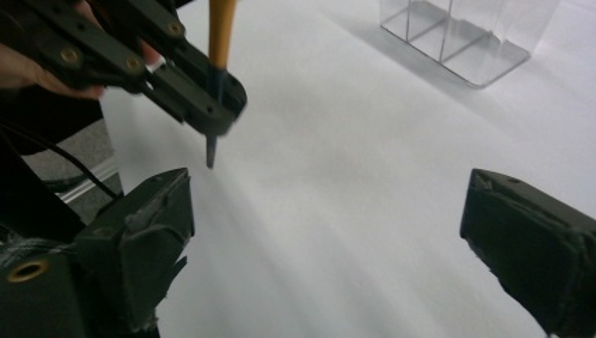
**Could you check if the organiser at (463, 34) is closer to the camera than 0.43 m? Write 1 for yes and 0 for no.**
1

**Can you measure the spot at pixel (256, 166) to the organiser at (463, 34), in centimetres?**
about 18.7 cm

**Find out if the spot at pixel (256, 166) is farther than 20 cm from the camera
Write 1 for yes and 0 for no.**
1

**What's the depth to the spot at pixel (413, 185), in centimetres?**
about 21.5 cm

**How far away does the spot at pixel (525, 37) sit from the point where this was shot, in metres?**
about 0.234 m

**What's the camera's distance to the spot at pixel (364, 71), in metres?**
about 0.284 m

